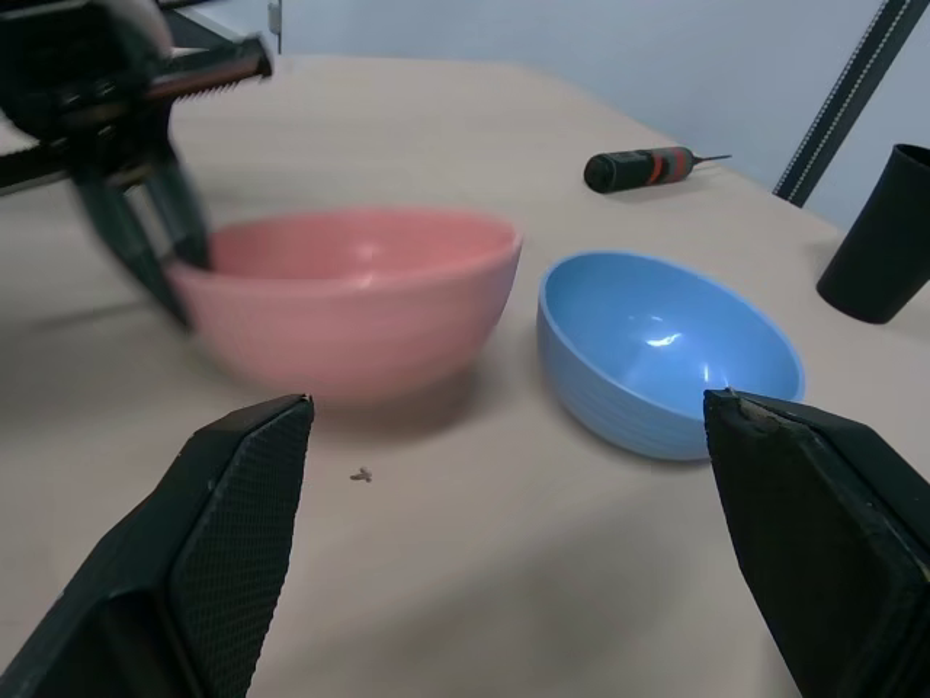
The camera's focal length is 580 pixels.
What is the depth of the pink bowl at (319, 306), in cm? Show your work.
Actual size ≈ 12.2 cm
Edges: (186, 306), (503, 306)
Size in the image = 503 - 186 = 317 px
Depth = focal length · actual size / size in the image = 580 · 12.2 / 317 = 22.3 cm
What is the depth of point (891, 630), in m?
0.057
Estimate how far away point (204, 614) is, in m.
0.061
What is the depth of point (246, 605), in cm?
7.1
